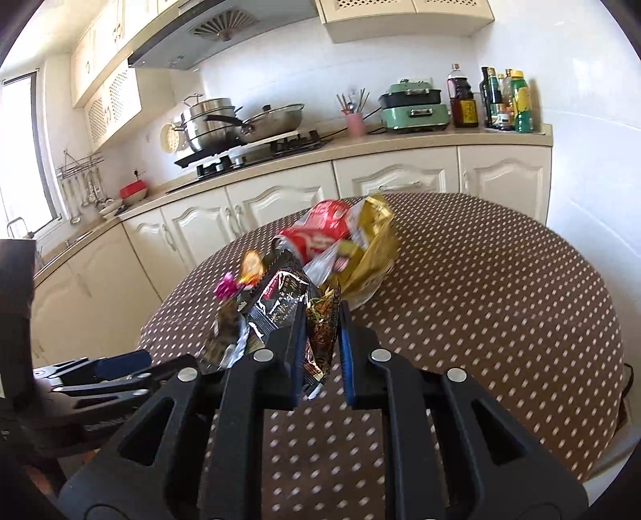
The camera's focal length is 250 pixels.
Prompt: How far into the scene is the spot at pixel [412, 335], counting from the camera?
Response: It's roughly 0.175 meters from the lens.

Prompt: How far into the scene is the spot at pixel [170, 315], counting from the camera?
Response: It's roughly 0.267 meters from the lens.

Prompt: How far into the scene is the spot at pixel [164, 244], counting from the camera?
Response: It's roughly 1.064 meters from the lens.

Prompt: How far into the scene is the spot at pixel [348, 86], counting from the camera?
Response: It's roughly 1.055 meters from the lens.

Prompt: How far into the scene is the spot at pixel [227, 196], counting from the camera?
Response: It's roughly 0.867 meters from the lens.

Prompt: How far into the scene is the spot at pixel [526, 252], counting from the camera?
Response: It's roughly 0.213 meters from the lens.

